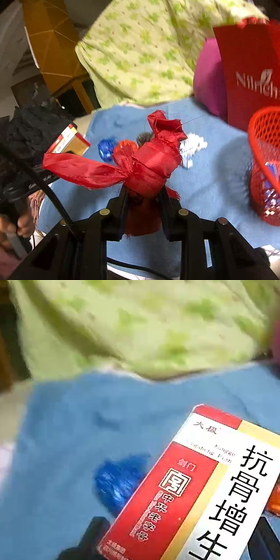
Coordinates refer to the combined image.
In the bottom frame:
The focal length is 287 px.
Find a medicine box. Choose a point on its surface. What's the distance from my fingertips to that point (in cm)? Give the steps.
Where the fingertips would meet: at (176, 523), depth ≈ 13.1 cm
Medicine box: at (201, 507), depth ≈ 10.3 cm
Forward = object depth - fingertip depth = 10.3 - 13.1 = -2.8 cm
Right of the fingertips ≈ 0.9 cm
Down from the fingertips ≈ -1.3 cm
Distance = √(forward² + right² + down²) = √((-2.8)² + 0.9² + (-1.3)²) = 3.2 cm
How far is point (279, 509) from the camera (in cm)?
32.4
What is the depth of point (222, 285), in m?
0.87
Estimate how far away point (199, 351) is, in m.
0.85
